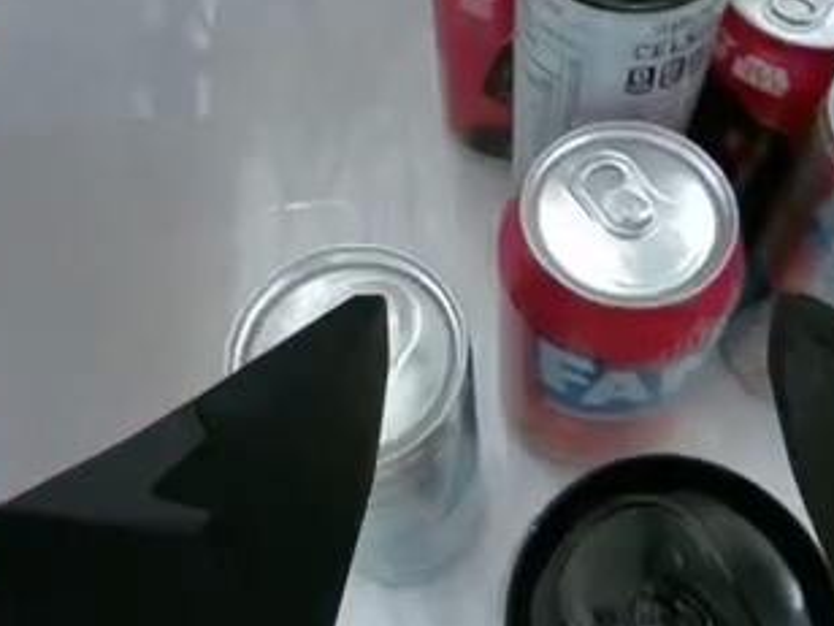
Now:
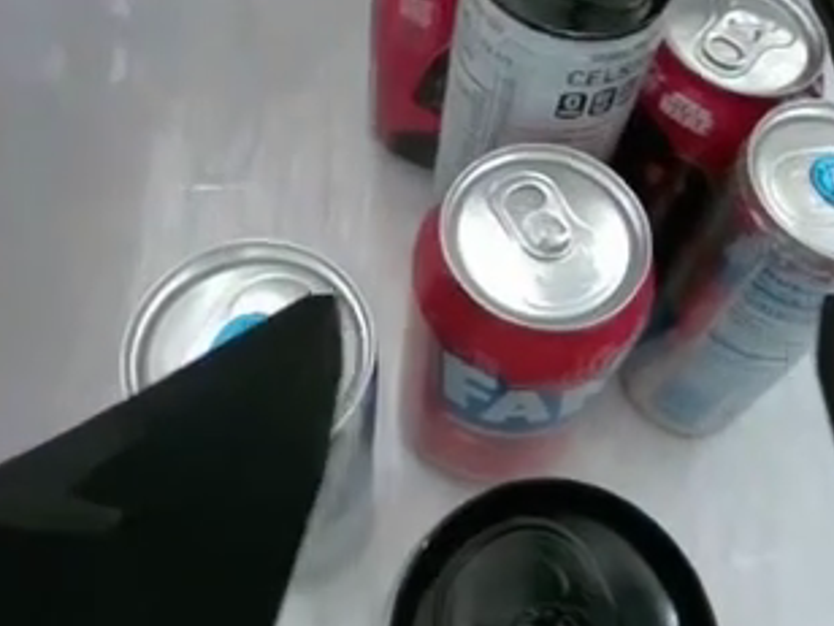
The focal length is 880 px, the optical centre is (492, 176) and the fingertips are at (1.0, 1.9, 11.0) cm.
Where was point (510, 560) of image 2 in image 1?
[622, 539]
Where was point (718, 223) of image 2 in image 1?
[805, 184]
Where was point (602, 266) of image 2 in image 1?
[689, 239]
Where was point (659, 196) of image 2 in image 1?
[741, 162]
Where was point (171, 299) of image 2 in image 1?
[269, 308]
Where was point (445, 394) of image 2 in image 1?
[543, 380]
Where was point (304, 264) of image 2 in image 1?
[391, 265]
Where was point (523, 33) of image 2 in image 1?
[584, 13]
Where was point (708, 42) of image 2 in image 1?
out of view
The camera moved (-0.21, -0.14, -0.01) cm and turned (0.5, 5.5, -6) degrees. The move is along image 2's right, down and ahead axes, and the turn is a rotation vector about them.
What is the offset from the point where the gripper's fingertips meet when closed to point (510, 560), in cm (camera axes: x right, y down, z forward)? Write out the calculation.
Match in image 1: (622, 539)
Lens distortion: small
Without the rotation = (622, 539) rotated by (-0.5, -5.5, 6) degrees = (498, 552)
Shift in x = 498 − 510 = -12 px
Pixels from centre = 498 − 492 = 6 px
Depth = (focal length × move right − pixels from centre × move ahead) ÷ shift = (880 × (-0.21) − 6 × (-0.01)) ÷ (-12) = (-184.8 − (-0.06)) ÷ (-12) = -184.74 ÷ (-12) = 15.4 cm
Right of the camera = (x − centre x) × depth ÷ focal length = (510 − 492) × 15.4 ÷ 880 = 0.3 cm
Down from the camera = (y − centre y) × depth ÷ focal length = (560 − 176) × 15.4 ÷ 880 = 6.7 cm
Offset = (right, down, depth) − fingertips = (0.3, 6.7, 15.4) − (1.0, 1.9, 11.0) = (-0.7, 4.8, 4.4) cm
Between the fingers? no
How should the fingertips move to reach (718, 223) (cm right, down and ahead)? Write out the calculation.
Match in image 1: (805, 184)
Lens distortion: small
Without the rotation = (805, 184) rotated by (-0.5, -5.5, 6) degrees = (710, 219)
Shift in x = 710 − 718 = -8 px, too small to triangulate
Depth ≈ 25.0 cm
Right of the camera = (x − centre x) × depth ÷ focal length = (718 − 492) × 25.0 ÷ 880 = 6.4 cm
Down from the camera = (y − centre y) × depth ÷ focal length = (223 − 176) × 25.0 ÷ 880 = 1.3 cm
Offset = (right, down, depth) − fingertips = (6.4, 1.3, 25.0) − (1.0, 1.9, 11.0) = (5.4, -0.6, 14.0) cm
Between the fingers? no
